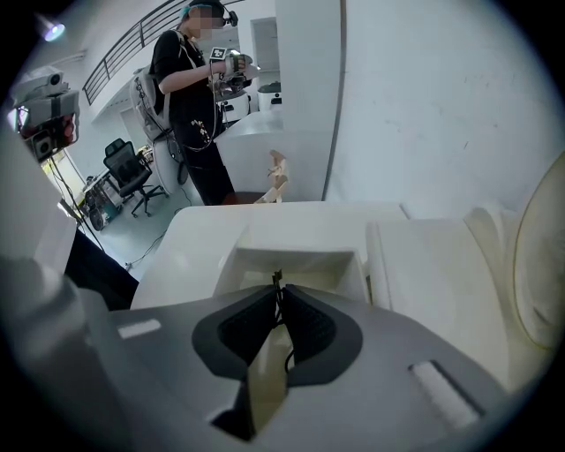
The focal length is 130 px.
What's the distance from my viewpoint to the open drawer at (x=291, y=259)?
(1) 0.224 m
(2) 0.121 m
2
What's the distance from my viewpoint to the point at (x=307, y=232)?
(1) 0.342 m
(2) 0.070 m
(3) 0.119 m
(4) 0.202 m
4
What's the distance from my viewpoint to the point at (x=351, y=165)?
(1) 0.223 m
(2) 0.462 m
2
